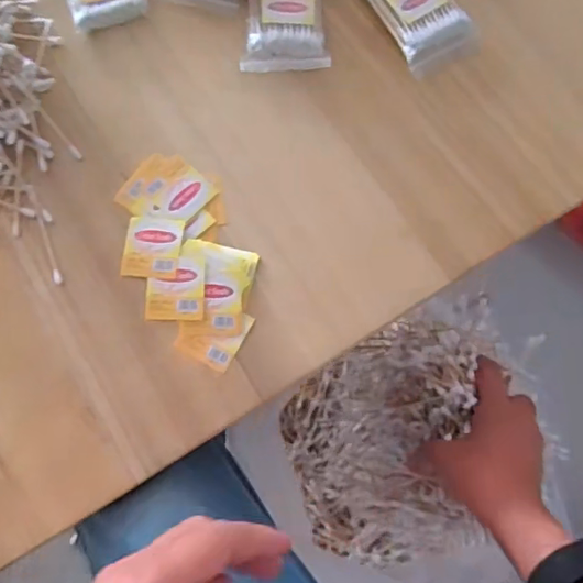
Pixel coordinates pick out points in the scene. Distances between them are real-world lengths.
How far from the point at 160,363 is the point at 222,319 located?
5.0 cm

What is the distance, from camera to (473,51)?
482 millimetres

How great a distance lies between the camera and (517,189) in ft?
1.50

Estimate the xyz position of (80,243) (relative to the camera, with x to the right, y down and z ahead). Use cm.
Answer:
(-14.6, -3.3, 42.5)

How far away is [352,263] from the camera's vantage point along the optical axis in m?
0.44

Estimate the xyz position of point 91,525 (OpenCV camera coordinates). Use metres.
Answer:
(-0.125, 0.146, 0.389)

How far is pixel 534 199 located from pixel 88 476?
35.3 cm

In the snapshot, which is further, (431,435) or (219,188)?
(431,435)

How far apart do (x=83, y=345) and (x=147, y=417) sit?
0.07m

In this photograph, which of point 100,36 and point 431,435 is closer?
point 100,36

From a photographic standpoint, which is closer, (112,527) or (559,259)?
(112,527)

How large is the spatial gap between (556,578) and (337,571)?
35.0cm

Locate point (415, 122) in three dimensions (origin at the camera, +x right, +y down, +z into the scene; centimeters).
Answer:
(9.0, -12.4, 46.6)

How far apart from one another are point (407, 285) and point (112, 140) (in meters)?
0.23

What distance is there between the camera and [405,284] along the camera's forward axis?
439 millimetres

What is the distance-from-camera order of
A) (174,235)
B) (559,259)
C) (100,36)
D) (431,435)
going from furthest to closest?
(559,259) > (431,435) > (100,36) > (174,235)

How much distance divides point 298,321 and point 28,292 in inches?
7.23

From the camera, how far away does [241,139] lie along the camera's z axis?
451 mm

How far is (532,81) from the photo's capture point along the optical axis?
483 millimetres

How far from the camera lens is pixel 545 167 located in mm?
464

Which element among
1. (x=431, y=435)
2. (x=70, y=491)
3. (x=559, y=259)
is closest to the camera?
(x=70, y=491)

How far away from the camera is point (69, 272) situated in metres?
0.42

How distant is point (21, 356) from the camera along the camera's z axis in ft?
1.32
